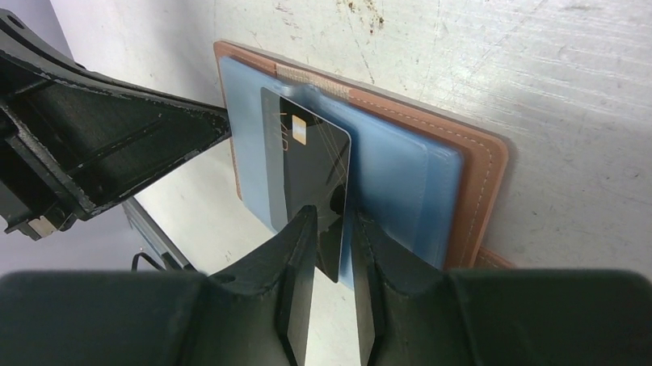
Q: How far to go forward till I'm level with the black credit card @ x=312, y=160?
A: 20mm
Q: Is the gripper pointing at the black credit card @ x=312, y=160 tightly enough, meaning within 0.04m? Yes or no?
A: yes
